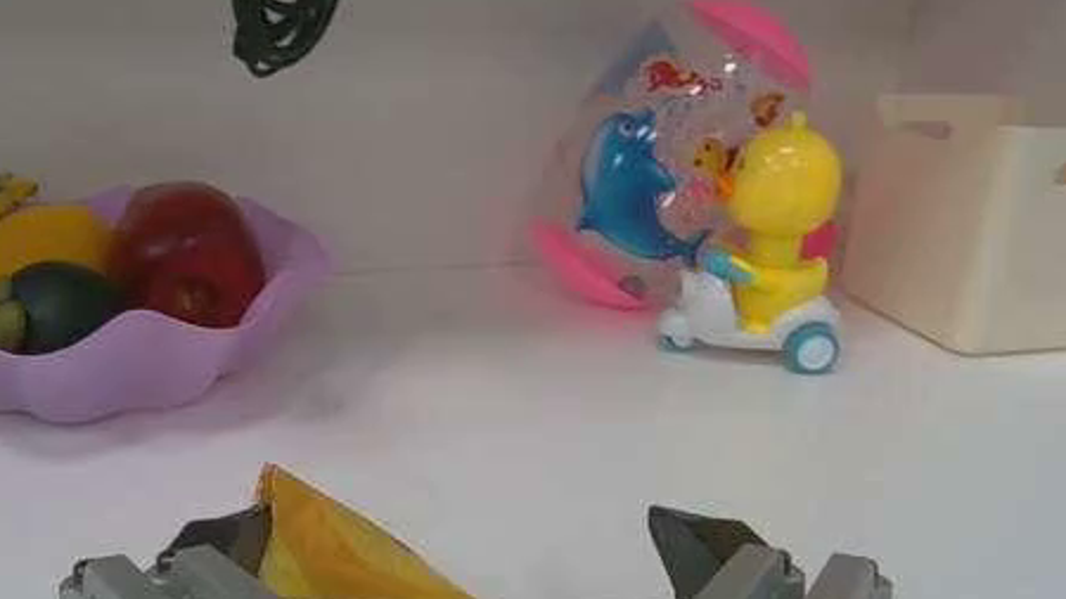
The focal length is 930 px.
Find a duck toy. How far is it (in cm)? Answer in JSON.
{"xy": [752, 297], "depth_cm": 45.7}
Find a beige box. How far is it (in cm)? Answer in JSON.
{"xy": [989, 216], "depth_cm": 46.6}
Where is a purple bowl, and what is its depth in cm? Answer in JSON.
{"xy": [148, 358], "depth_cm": 36.5}
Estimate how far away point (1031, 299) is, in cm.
48.4
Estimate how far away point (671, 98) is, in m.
0.468
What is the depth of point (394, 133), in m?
0.557
